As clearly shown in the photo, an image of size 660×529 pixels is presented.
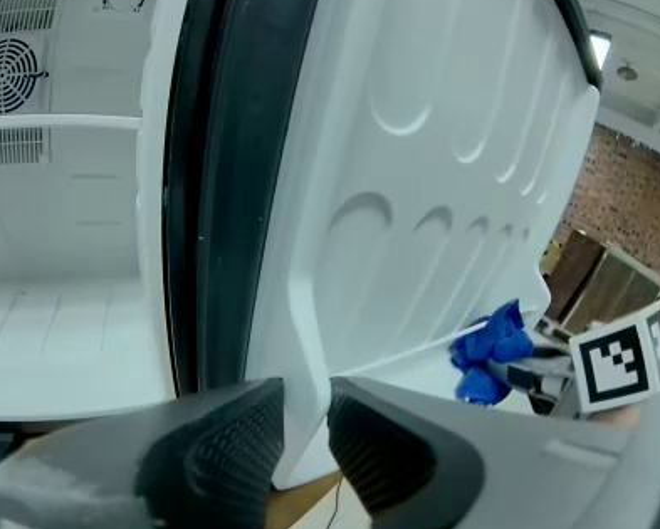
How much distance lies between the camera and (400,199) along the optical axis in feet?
0.431

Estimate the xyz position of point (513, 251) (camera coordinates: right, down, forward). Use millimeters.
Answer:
(208, -13, 261)

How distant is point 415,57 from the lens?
0.093 metres

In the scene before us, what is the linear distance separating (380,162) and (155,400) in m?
0.246

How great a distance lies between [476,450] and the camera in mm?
50

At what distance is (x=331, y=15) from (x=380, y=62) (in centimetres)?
3.6

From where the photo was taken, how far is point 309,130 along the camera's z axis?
0.075m

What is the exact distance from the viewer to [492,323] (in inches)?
10.57

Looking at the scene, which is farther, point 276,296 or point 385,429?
point 276,296

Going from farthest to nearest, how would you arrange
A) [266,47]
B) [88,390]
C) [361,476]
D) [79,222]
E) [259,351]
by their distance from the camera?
[79,222]
[88,390]
[259,351]
[361,476]
[266,47]

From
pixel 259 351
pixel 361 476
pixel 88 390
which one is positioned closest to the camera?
pixel 361 476

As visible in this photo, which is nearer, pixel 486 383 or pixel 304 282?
pixel 304 282

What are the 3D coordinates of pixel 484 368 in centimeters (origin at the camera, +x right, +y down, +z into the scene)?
(18.1, 12.1, 26.8)

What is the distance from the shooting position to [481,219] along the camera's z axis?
0.186 meters

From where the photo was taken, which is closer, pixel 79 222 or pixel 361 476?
pixel 361 476

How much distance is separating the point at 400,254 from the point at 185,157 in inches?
5.03

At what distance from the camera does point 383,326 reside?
195 mm

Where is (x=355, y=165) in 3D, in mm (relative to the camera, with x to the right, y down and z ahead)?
(12, -43, 107)

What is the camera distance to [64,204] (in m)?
0.206

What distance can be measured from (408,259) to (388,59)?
11.4 centimetres

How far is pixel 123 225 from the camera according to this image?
10.28 inches
